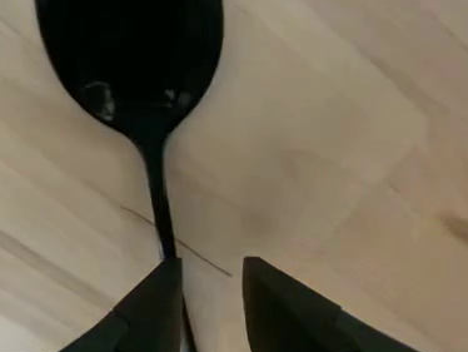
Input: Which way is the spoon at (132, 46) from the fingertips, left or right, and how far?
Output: For the spoon at (132, 46): 2.1 cm left.
